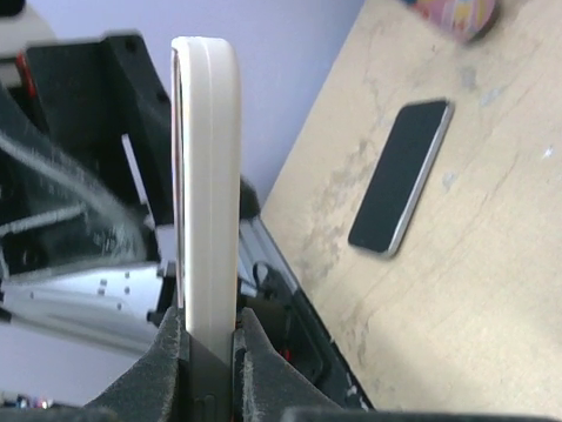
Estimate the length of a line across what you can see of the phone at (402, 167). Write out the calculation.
Real span ≈ 14.2 cm
Edges: (369, 251), (429, 102)
Span in pixels = √((429 - 369)² + (251 - 102)²) = 161 px
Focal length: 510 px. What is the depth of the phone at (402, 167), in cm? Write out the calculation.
Distance = focal length · real span / span in pixels = 510 · 14.2 / 161 = 45.0 cm
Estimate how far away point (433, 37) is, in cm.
48.9
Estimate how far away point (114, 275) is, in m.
0.523
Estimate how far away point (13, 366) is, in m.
1.001
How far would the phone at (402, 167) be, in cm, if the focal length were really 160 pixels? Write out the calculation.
Distance = focal length · real span / span in pixels = 160 · 14.2 / 161 = 14.1 cm
